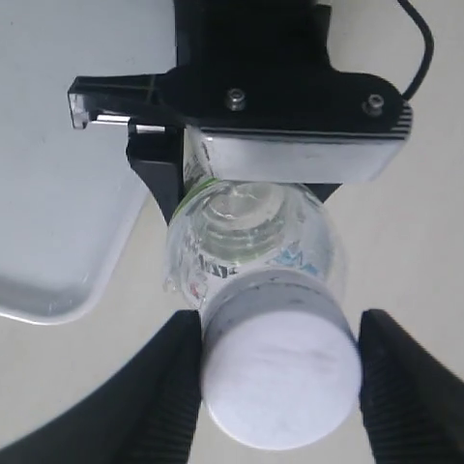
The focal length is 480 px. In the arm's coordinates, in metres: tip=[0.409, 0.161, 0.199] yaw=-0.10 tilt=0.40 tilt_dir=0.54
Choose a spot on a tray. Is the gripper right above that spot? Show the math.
Tray: pixel (57, 197)
Where the gripper would land: (168, 223)
Error right in the image ≈ -0.068 m
Error up in the image ≈ 0.018 m
Image right, in the arm's axes = (cos(yaw), sin(yaw)) = (cos(-0.10), sin(-0.10)) = (0.995, -0.100)
Image up, in the arm's axes = (-sin(yaw), cos(yaw)) = (0.100, 0.995)
Move = error right * image right + error up * image up = -0.068 * (0.995, -0.100) + 0.018 * (0.100, 0.995) = (-0.066, 0.025) m
Goal = tip + move = (0.409, 0.161) + (-0.066, 0.025) = (0.343, 0.186) m
Length of the move = sqrt((-0.066)^2 + 0.025^2) = 0.071 m
Lined up (within 0.02 m)? 0.071 >= 0.02, so no
